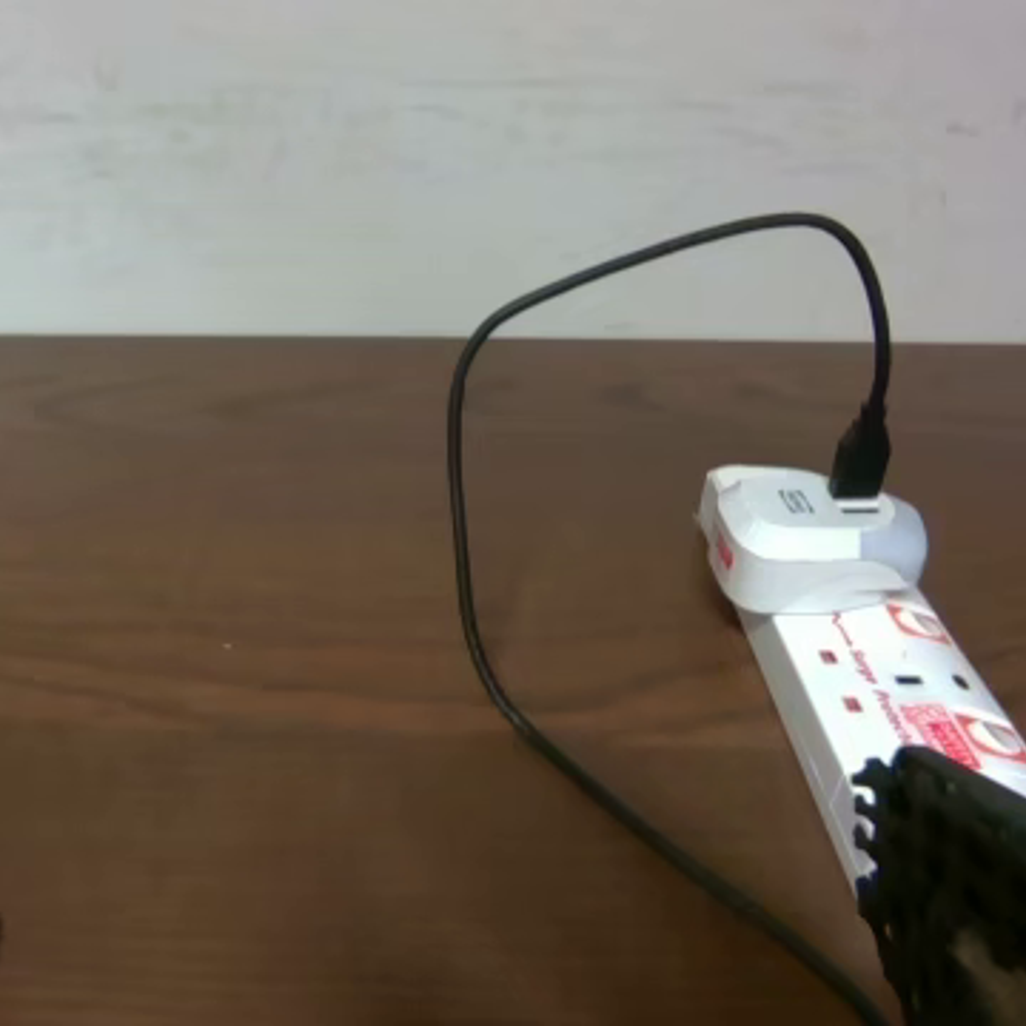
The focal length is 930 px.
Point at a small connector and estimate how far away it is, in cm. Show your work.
Position in the image: (864, 451)
Endpoints: (852, 496), (875, 404)
Size in pixels = sqrt((875 - 852)**2 + (496 - 404)**2) = 95 px
Actual size ~ 3.5 cm
Distance = focal length * actual size / size in pixels = 930 * 3.5 / 95 = 34.3 cm
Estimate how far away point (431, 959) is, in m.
0.25
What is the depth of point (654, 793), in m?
0.29
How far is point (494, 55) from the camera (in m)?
0.52
